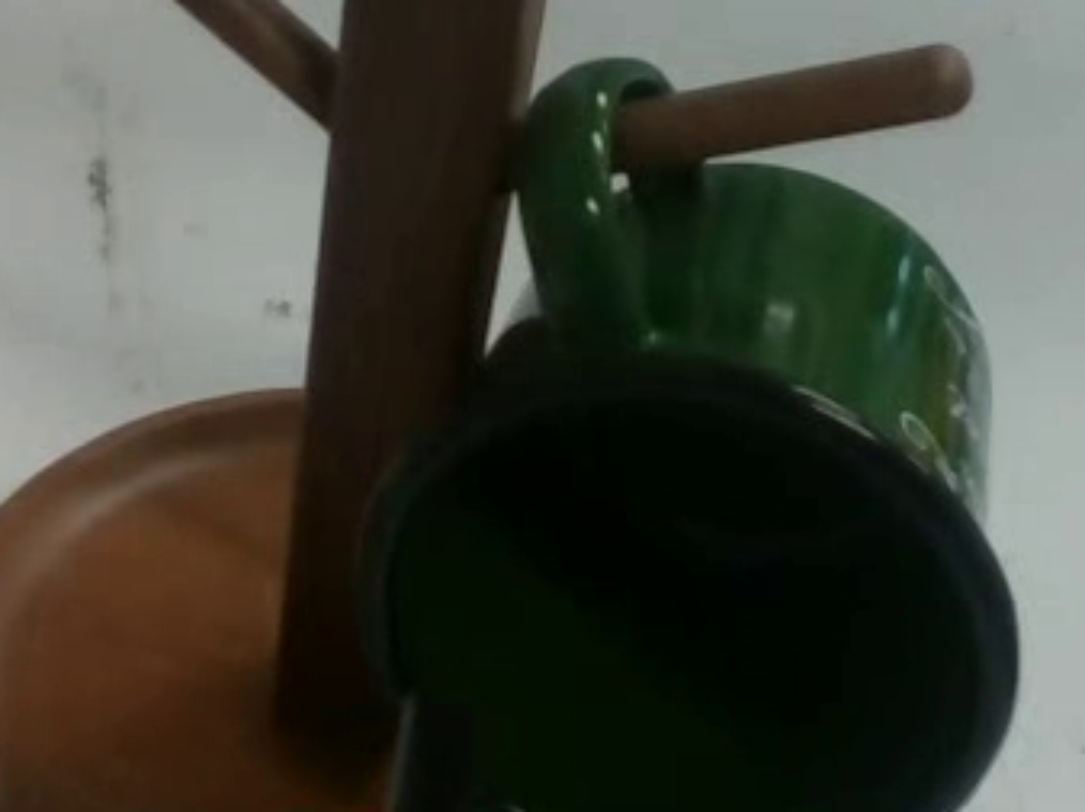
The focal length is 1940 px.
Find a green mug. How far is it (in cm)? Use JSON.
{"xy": [698, 572], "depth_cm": 32.9}
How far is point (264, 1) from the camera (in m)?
0.263
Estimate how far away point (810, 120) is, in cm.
24.5
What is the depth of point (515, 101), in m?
0.255
